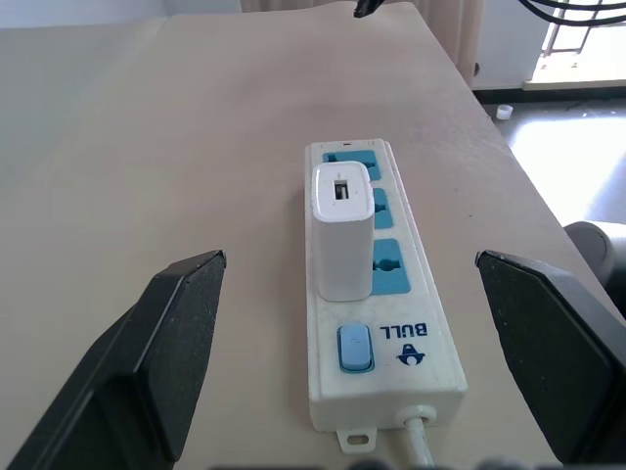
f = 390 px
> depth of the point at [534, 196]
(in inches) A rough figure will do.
Estimated at 10 in.
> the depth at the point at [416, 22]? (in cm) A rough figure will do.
It's about 55 cm away.
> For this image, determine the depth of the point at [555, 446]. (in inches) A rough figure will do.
Somewhere near 3 in.
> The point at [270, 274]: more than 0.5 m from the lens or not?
no
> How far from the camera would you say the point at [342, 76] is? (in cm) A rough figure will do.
Depth: 42 cm.
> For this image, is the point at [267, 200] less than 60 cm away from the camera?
yes
